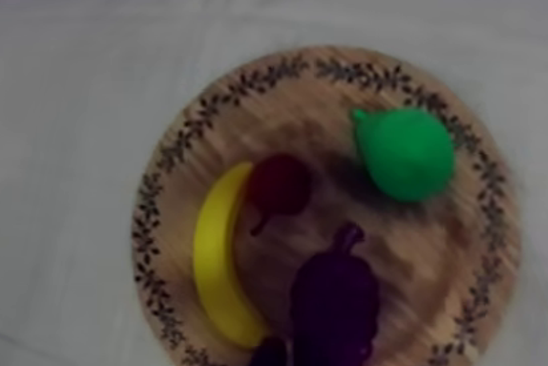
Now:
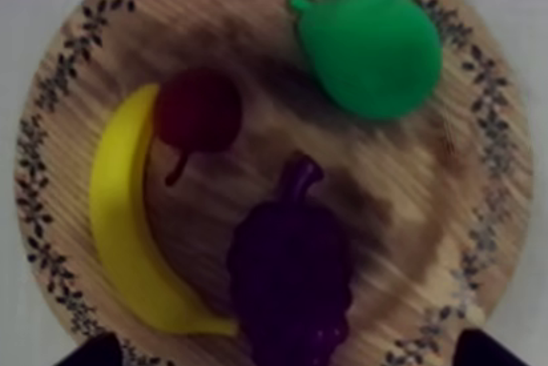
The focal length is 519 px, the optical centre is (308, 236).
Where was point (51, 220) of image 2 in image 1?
[158, 252]
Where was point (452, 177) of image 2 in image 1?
[460, 248]
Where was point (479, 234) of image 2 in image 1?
[477, 291]
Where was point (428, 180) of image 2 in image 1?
[442, 249]
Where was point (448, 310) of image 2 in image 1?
[450, 347]
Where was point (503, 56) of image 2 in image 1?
[503, 160]
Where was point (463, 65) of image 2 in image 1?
[473, 165]
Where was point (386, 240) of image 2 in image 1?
[407, 291]
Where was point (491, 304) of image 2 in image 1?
[483, 345]
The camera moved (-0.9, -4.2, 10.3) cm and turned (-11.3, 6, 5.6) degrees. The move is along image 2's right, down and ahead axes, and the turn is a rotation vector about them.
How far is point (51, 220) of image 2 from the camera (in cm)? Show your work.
In image 1: (158, 252)
Lens distortion: too large to triangulate
Depth by eye ≈ 29.2 cm
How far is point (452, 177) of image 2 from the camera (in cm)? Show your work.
In image 1: (460, 248)
Lens distortion: small
Without the rotation = (460, 248) rotated by (11.3, -6, -5.6) degrees = (400, 133)
Shift in x = 400 - 452 = -52 px
Pixels from centre = 400 - 308 = 92 px
Depth = (focal length * move right - pixels from centre * move ahead) / shift = (519 * (-0.9) - 92 * 10.3) / (-52) = (-467.1 - 947.6) / (-52) = -1414.7 / (-52) = 27.2 cm
